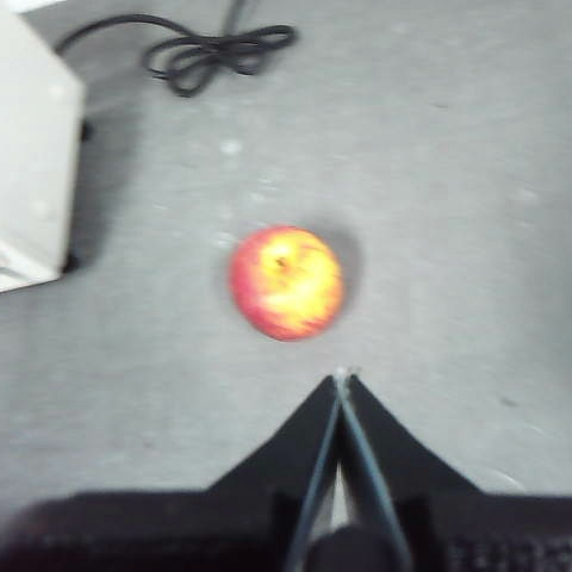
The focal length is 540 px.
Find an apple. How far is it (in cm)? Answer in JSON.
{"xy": [287, 283], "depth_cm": 33.8}
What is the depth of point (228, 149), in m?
0.47
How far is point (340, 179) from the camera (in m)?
0.44
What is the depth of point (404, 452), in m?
0.09
